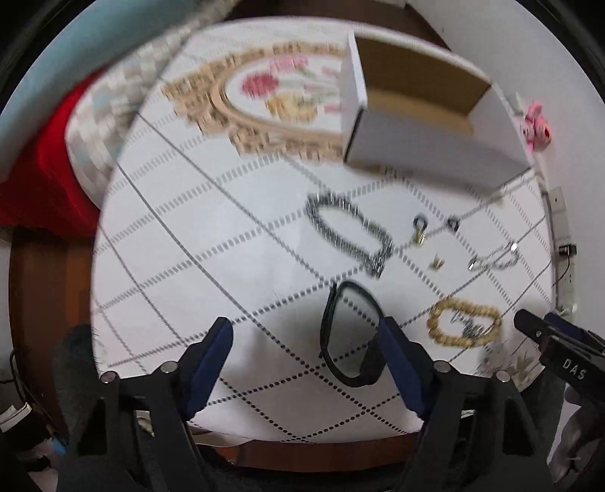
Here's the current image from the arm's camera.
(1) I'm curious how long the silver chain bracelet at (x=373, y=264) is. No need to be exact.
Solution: 8 cm
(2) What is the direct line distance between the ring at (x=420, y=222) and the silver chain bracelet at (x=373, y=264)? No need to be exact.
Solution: 6 cm
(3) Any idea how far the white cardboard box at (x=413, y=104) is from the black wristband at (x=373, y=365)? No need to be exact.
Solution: 27 cm
